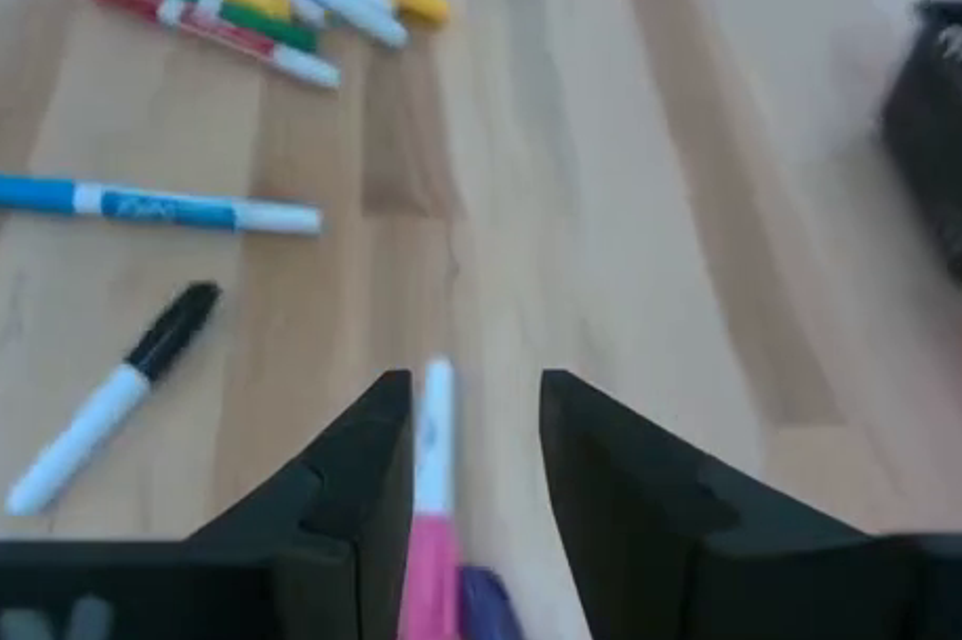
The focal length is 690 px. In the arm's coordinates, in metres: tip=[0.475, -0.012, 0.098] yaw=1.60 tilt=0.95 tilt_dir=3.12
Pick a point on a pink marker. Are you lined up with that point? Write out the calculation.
Pink marker: pixel (430, 472)
Spot straight below the gripper: (417, 542)
Offset right in the picture ≈ 0.002 m
Offset up in the picture ≈ 0.017 m
Picture right, in the arm's axes = (cos(yaw), sin(yaw)) = (cos(1.60), sin(1.60)) = (-0.029, 1.000)
Picture up, in the arm's axes = (-sin(yaw), cos(yaw)) = (-1.000, -0.029)
Move = offset right * picture right + offset up * picture up = 0.002 * (-0.029, 1.000) + 0.017 * (-1.000, -0.029) = (-0.017, 0.002) m
Goal = tip + move = (0.475, -0.012) + (-0.017, 0.002) = (0.458, -0.010) m
Distance to move = sqrt((-0.017)^2 + 0.002^2) = 0.017 m
Lined up (within 0.02 m)? 0.017 < 0.02, so yes
